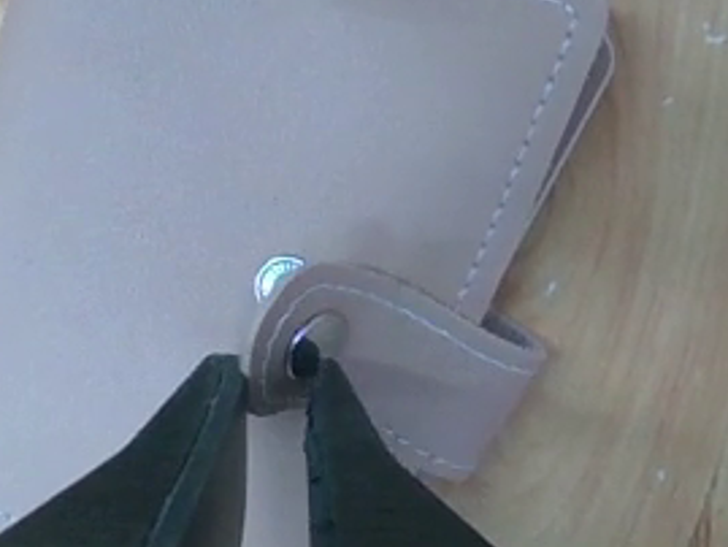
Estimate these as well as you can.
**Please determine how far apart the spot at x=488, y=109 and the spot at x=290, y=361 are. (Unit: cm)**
4.0

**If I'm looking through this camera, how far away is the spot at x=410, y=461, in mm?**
162

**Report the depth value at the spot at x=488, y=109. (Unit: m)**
0.145

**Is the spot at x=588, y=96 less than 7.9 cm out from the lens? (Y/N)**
N

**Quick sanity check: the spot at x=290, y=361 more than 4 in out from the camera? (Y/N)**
Y

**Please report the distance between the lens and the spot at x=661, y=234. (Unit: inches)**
6.2

